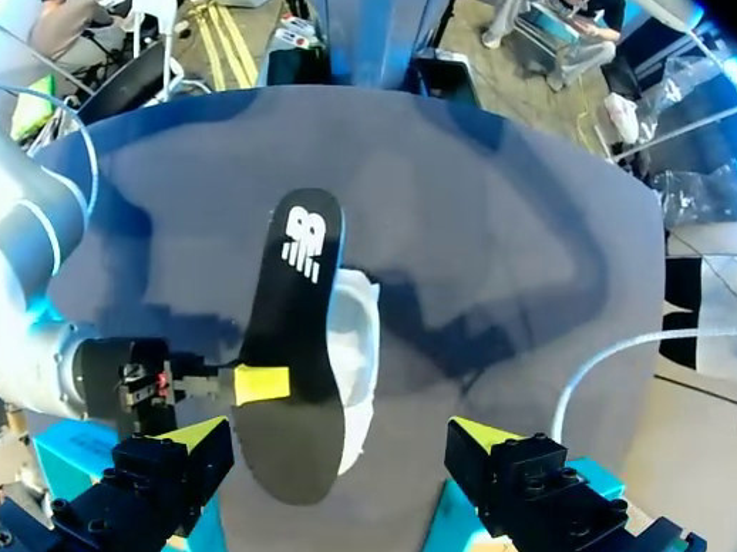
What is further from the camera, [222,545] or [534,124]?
[534,124]

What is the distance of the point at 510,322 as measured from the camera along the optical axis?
439 mm

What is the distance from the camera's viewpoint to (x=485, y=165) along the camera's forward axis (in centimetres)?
44.9

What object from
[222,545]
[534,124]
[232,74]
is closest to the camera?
[222,545]

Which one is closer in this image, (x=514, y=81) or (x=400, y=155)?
(x=400, y=155)

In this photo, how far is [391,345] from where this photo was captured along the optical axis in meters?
0.42

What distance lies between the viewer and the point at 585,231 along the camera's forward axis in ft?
1.52

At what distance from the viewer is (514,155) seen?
45.6 cm

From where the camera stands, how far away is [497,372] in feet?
1.42

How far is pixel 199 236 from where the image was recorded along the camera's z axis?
15.90 inches

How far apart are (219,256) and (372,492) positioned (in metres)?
0.45

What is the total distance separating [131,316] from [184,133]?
32.9cm

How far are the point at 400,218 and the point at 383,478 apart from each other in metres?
0.41

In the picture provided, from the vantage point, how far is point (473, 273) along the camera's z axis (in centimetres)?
43.7

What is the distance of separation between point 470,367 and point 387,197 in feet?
0.93

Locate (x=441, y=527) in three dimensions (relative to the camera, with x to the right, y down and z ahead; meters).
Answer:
(0.139, 0.419, 0.370)

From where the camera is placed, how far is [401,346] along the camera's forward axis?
0.42m

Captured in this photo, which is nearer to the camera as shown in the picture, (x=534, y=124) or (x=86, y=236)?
(x=86, y=236)

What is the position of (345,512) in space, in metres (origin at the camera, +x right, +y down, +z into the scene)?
(-0.031, 0.404, 0.399)

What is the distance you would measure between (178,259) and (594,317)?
739 mm

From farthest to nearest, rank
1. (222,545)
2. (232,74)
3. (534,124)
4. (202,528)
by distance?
(534,124) → (232,74) → (222,545) → (202,528)

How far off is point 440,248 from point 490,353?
18.0 centimetres

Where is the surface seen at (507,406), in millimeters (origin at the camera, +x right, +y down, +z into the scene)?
(239, 210, 433)
